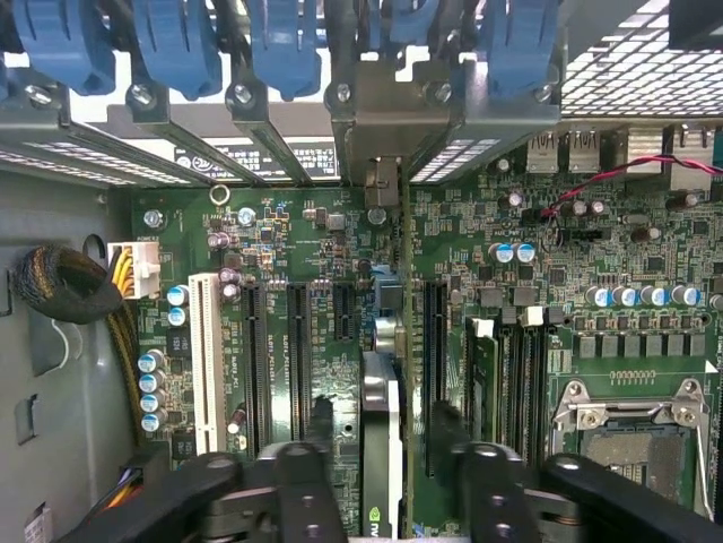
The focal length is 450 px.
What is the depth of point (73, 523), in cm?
16.7
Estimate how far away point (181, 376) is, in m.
0.203
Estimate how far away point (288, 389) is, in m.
0.206
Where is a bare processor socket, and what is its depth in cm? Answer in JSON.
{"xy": [627, 436], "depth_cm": 20.9}
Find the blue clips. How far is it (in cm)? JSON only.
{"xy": [182, 46], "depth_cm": 7.6}
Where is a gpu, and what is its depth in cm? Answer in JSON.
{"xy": [383, 373], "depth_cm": 14.2}
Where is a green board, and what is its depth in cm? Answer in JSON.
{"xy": [315, 283], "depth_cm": 20.2}
